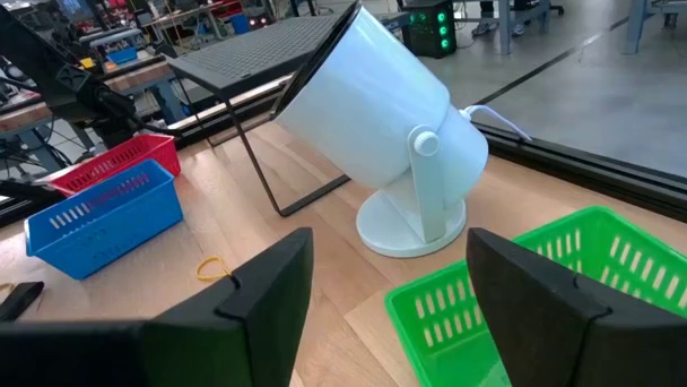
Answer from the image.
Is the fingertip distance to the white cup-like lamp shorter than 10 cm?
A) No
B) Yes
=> A
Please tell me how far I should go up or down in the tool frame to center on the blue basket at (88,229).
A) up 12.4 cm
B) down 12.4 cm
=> B
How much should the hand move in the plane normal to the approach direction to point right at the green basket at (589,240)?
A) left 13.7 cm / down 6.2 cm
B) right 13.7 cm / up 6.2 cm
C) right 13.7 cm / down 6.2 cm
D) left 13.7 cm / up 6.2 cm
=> C
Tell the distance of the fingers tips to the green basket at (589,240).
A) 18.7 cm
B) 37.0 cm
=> A
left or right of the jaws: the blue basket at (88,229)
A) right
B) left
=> B
